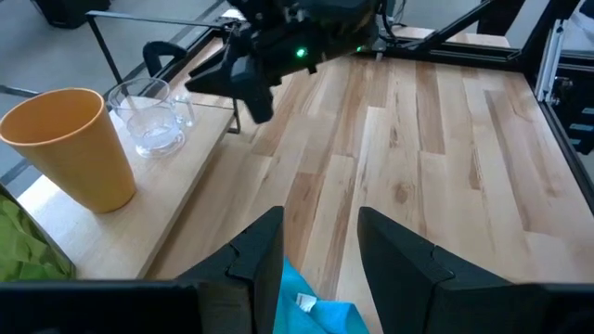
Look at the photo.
Query: Which is at a greater distance from the camera, point column 339, row 41 or point column 512, row 113?
Result: Looks like point column 512, row 113.
Query: Please tell me the depth of point column 305, row 239 as seen from the camera.
Result: Looks like 38.1 centimeters.
Query: Between point column 339, row 41 and point column 443, row 239, what's the distance?
Result: They're about 27.5 centimeters apart.
